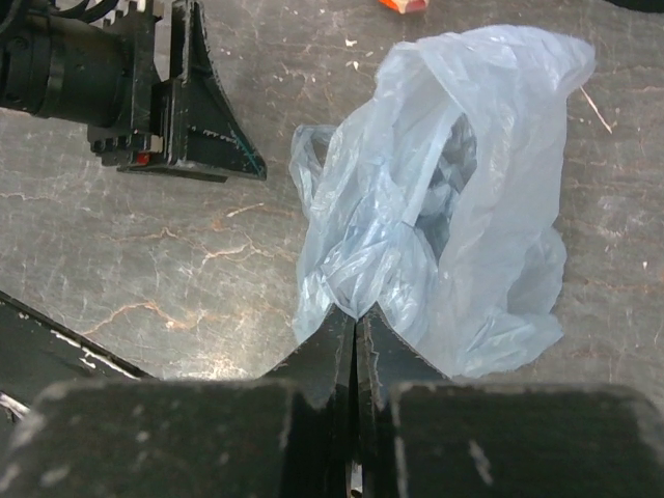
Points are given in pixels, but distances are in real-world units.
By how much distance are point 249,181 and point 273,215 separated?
0.130 feet

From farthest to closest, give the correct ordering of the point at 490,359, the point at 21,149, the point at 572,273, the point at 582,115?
the point at 21,149 > the point at 582,115 > the point at 572,273 > the point at 490,359

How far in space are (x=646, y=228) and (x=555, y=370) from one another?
14.6 cm

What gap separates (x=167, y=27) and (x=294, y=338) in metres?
0.238

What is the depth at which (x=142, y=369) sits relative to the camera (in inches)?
14.92

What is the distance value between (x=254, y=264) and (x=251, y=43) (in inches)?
8.61

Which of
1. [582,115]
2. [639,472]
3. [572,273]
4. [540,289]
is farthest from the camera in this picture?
[582,115]

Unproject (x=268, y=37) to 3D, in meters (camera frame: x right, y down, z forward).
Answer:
(-0.061, -0.205, 0.439)

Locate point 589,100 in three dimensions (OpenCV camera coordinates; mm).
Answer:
(235, -136, 393)

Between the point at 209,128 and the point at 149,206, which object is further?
the point at 149,206

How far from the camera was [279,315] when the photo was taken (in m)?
0.377

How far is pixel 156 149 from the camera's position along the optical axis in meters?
0.265

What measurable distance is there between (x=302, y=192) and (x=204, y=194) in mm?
90

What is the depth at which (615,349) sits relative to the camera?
13.53 inches

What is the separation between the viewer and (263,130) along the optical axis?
0.417 meters

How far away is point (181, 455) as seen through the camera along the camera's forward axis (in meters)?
0.031

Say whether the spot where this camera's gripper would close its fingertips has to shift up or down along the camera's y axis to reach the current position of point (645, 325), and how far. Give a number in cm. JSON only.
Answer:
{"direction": "down", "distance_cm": 4.5}

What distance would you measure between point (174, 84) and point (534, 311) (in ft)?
0.968

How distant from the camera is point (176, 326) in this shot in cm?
38.4

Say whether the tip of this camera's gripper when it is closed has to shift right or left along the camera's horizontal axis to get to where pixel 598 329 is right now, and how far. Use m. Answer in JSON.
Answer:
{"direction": "right", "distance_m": 0.208}

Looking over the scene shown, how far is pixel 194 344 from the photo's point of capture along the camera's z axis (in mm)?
379

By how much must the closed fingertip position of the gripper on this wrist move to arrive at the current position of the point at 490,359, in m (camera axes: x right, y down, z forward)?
(0.106, 0.063, 0.167)

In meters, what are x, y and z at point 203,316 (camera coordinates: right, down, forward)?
(-0.107, 0.057, 0.384)

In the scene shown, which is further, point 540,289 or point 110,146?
point 540,289

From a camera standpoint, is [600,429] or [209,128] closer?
[600,429]

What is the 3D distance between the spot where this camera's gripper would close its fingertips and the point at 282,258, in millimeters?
244

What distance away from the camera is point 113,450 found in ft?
0.104
